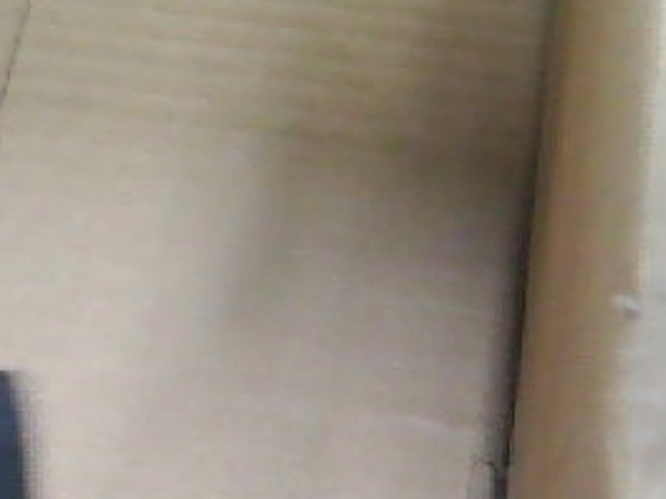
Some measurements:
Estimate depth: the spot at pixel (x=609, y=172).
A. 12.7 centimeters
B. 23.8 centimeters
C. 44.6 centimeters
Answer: A
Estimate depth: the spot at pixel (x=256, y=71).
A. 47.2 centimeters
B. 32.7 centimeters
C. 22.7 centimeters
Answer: B
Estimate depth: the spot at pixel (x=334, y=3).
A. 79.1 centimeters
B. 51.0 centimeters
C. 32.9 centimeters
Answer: C
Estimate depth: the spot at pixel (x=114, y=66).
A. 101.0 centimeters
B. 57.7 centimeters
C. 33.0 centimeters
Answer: C
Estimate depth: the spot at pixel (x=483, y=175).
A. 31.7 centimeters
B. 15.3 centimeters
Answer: A
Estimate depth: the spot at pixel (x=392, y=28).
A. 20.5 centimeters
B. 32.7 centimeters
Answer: B
